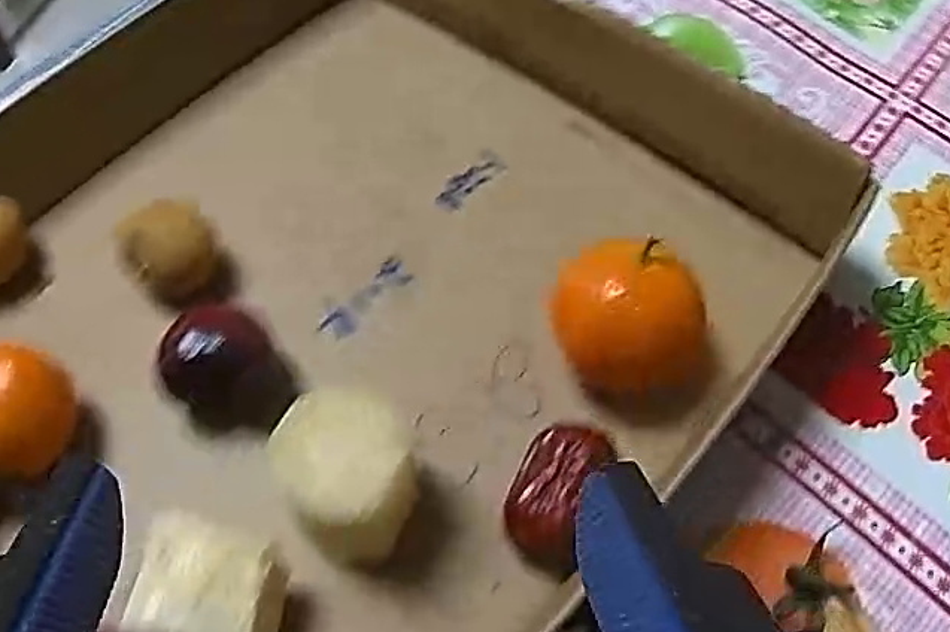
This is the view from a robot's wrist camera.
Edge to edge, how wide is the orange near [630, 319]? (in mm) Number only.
34
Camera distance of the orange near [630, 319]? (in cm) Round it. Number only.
19
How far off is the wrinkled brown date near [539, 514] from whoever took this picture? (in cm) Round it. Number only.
18
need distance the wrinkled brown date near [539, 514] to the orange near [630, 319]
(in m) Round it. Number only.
0.05
